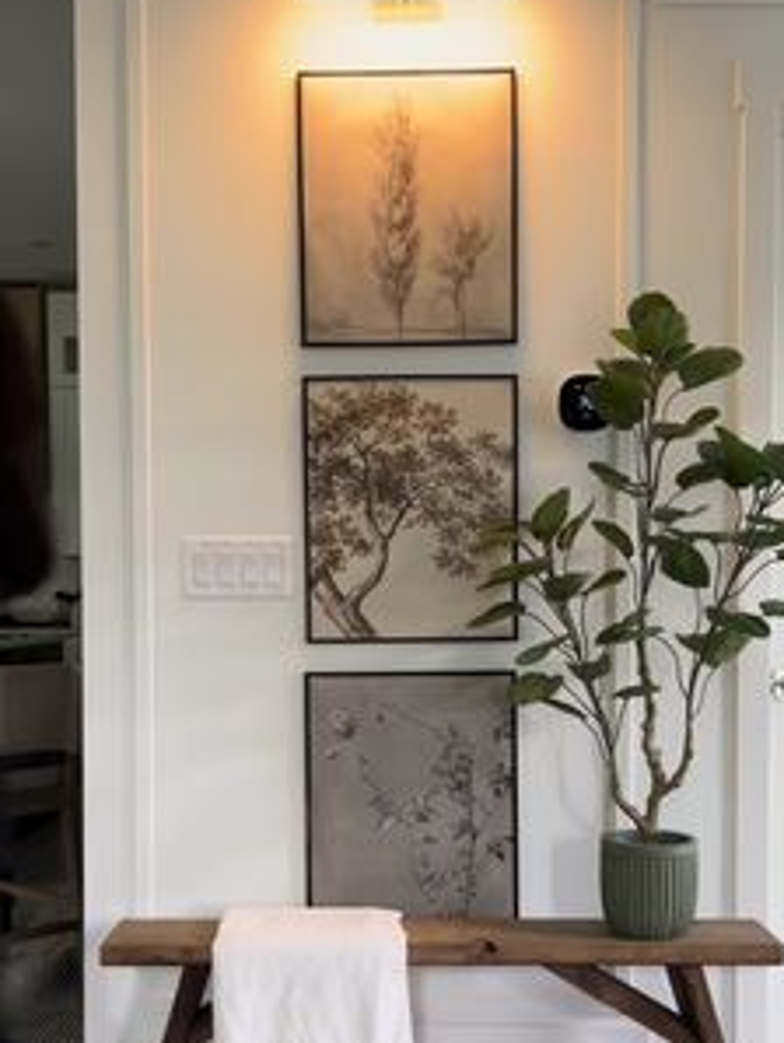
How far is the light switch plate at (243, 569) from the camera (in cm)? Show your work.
Endpoints: (181, 569), (292, 569)
Actual span: about 22.1 cm
Span in the image = 292 - 181 = 111 px
Focal length: about 1440 px
Distance = focal length * actual span / span in the image = 1440 * 22.1 / 111 = 286.7 cm
